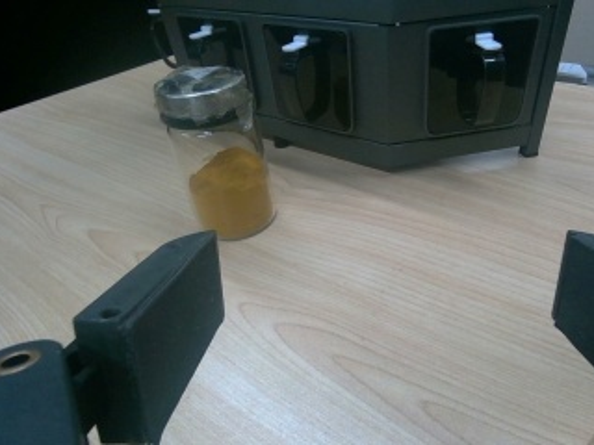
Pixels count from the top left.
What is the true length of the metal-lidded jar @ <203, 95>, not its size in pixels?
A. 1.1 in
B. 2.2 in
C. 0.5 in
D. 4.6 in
D

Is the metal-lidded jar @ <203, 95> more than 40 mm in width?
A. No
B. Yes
B

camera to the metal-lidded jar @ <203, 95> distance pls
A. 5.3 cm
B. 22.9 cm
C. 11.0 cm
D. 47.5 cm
B

